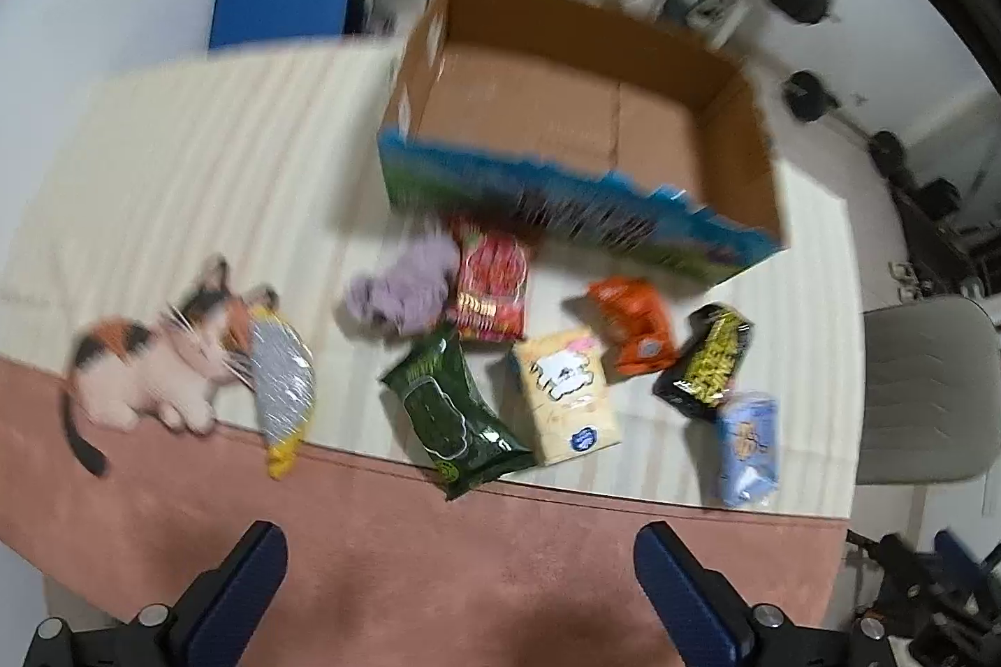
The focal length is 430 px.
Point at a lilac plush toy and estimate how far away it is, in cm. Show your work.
Pixel: (406, 298)
Opposite edges: (362, 321), (459, 260)
Size in the image = √((459 - 362)² + (321 - 260)²) = 115 px
Real size ≈ 9.4 cm
Distance = focal length · real size / size in the image = 430 · 9.4 / 115 = 35.1 cm
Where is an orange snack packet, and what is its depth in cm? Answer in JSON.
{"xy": [631, 304], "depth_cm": 32.8}
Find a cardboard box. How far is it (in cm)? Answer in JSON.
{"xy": [585, 122], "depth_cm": 37.3}
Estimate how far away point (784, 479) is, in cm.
36.2
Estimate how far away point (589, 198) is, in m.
0.268
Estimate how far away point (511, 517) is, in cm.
34.9
